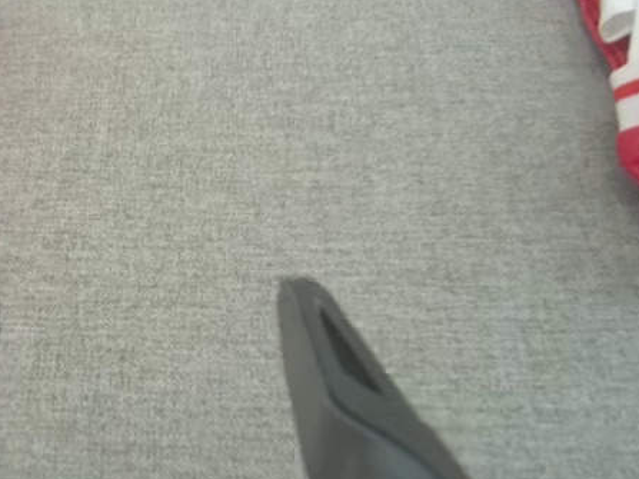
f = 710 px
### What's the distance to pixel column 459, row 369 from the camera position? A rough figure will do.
16 cm

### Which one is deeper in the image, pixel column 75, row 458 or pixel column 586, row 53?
pixel column 586, row 53

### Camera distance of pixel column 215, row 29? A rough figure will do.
22 cm

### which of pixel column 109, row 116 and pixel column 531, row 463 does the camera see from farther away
pixel column 109, row 116

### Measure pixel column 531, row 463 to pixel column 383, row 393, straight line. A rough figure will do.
7 cm

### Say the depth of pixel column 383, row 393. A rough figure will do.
9 cm

